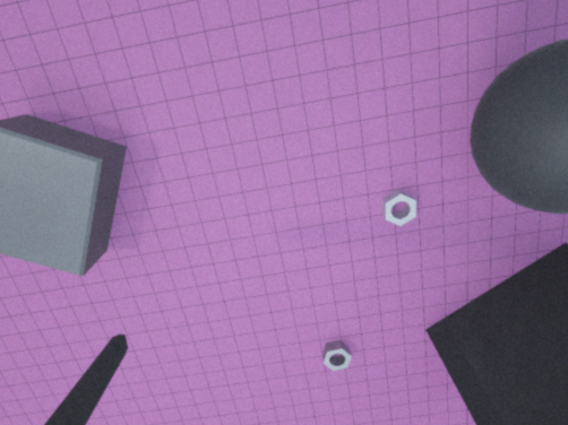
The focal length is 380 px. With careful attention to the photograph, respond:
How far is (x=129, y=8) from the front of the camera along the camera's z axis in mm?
138

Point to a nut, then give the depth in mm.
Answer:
[404,213], 165 mm

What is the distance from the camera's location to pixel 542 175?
0.367 feet

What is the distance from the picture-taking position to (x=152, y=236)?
0.565 ft

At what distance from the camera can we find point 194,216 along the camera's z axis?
169 mm

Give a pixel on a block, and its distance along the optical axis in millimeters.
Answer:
[53,193], 138 millimeters

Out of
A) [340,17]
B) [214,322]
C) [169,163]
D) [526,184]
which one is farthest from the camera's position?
[214,322]

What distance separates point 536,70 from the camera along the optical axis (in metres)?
0.111

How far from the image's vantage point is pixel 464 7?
0.453 feet

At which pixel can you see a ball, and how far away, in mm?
[530, 130], 110 mm

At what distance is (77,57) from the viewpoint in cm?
14.4

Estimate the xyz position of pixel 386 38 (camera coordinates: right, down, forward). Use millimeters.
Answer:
(39, -65, 142)

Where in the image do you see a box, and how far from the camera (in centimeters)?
(518, 340), 15.4 centimeters

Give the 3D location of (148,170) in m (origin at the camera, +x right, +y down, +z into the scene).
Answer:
(-0.058, -0.018, 0.160)

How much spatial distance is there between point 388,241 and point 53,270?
0.158 meters

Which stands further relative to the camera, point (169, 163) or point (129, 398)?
point (129, 398)

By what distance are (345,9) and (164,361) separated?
186 mm

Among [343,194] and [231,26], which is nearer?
[231,26]

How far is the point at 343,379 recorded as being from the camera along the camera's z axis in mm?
205

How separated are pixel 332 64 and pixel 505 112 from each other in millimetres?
63

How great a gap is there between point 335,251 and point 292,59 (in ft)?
0.281
